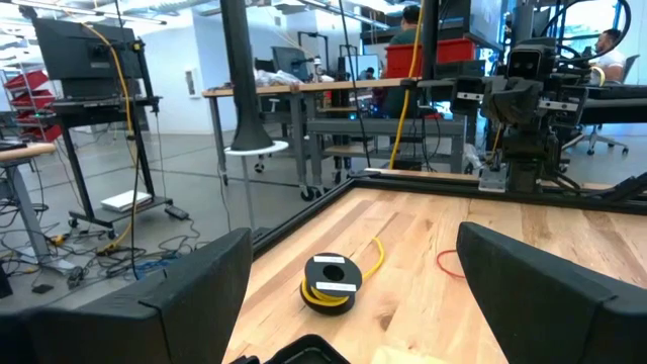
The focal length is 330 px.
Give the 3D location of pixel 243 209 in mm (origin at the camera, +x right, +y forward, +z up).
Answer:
(-706, 2792, -209)

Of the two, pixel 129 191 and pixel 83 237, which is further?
pixel 129 191

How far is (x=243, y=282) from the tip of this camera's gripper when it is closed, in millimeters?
38

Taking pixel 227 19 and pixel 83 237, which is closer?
pixel 227 19

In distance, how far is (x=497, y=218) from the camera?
23.25 inches

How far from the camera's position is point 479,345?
0.318m

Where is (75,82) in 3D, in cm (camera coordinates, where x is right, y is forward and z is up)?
(-170.9, 220.6, 70.1)

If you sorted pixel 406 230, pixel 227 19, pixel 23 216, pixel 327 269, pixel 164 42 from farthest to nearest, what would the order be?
pixel 164 42, pixel 23 216, pixel 227 19, pixel 406 230, pixel 327 269

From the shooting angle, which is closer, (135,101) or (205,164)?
(135,101)

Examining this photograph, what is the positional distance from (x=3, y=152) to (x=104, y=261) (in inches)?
31.94

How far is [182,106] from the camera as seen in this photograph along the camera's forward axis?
18.837 ft

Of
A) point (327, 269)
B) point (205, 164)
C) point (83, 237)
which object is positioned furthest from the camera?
point (205, 164)

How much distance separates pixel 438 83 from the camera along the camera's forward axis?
1019mm

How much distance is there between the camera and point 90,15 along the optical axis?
4.809 m

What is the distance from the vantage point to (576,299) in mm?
63

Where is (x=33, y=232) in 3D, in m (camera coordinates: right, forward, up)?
(-1.894, 2.099, -0.304)

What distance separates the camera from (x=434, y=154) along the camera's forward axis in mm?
2338

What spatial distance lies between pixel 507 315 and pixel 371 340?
280 millimetres

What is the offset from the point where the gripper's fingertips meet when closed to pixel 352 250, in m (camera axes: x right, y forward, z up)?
(0.031, 0.405, -0.083)

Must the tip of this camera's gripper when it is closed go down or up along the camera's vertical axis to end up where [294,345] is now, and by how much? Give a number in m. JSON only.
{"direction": "down", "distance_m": 0.134}

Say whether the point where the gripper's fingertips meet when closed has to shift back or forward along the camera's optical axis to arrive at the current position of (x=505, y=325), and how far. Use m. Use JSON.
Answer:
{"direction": "back", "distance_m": 0.026}

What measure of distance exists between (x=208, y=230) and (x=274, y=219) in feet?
1.606

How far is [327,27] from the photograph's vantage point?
5.343 m

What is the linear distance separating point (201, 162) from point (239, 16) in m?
2.783

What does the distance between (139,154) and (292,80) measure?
4.610 ft

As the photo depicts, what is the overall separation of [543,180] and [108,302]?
805 mm

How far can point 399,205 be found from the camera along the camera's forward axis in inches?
26.83
